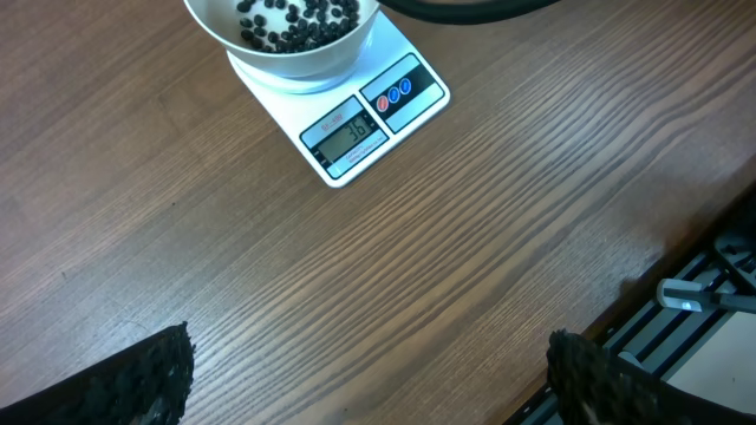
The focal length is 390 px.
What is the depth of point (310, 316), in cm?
35.2
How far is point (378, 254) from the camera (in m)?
0.36
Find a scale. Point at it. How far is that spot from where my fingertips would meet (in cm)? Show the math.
Where the fingertips would meet: at (375, 349), depth ≈ 9.5 cm
Scale: at (345, 123), depth ≈ 36.2 cm
Ahead = object depth - fingertip depth = 36.2 - 9.5 = 26.7 cm
Right of the fingertips ≈ -3.1 cm
Down from the fingertips ≈ -11.9 cm
Total distance = sqrt(ahead^2 + right^2 + down^2) = sqrt(26.7^2 + (-3.1)^2 + (-11.9)^2) = 29.4 cm
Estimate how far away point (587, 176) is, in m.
0.38
